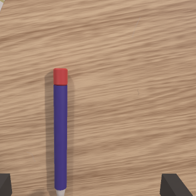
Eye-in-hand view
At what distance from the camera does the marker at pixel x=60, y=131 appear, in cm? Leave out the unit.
17.5
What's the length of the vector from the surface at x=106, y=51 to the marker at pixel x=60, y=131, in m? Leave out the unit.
0.077
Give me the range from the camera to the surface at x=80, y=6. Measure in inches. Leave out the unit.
6.7
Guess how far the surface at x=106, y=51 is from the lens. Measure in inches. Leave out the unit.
7.0
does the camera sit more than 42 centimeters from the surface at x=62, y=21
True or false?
False.
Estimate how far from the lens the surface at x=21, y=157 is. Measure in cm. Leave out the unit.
18.9
